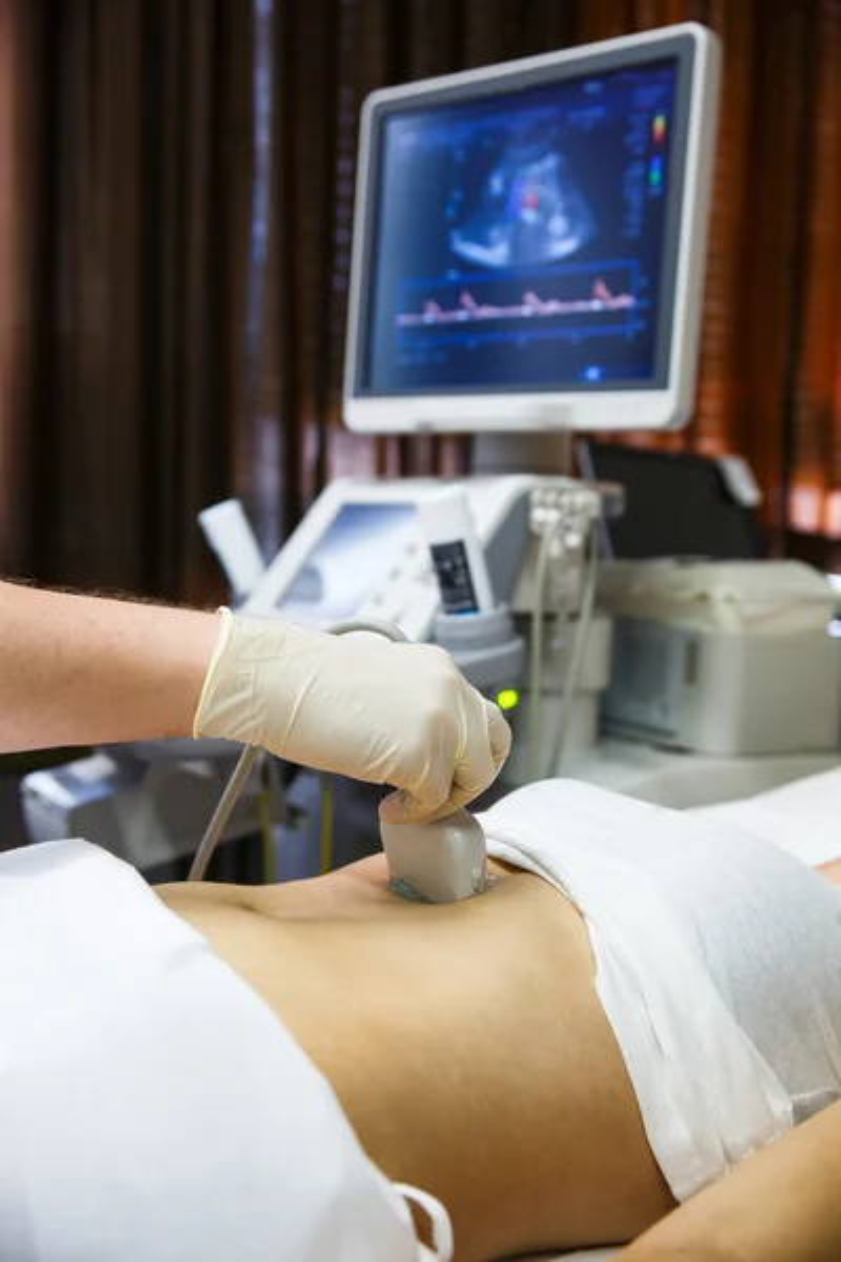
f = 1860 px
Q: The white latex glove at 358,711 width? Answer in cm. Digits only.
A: 8
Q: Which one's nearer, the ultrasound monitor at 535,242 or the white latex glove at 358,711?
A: white latex glove
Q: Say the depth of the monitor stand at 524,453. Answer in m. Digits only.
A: 1.73
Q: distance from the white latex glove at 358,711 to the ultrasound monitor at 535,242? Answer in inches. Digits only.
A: 27
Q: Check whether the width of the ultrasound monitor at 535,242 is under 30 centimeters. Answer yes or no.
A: no
